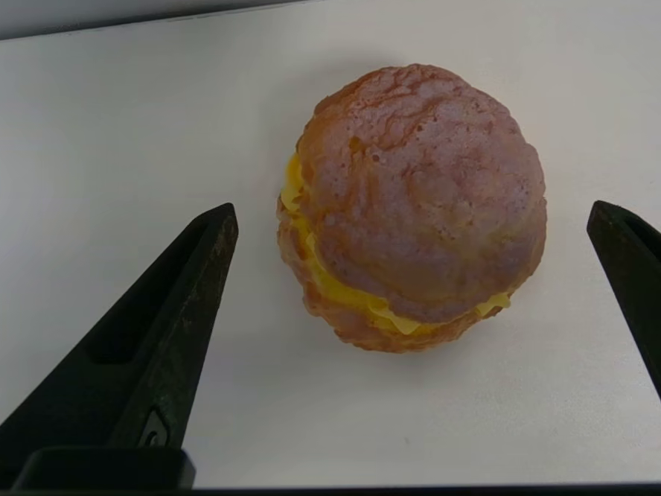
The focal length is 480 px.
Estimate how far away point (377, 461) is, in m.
0.168
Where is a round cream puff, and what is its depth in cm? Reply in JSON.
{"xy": [421, 199], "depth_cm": 10.5}
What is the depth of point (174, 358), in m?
0.082
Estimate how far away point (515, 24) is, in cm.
16.4
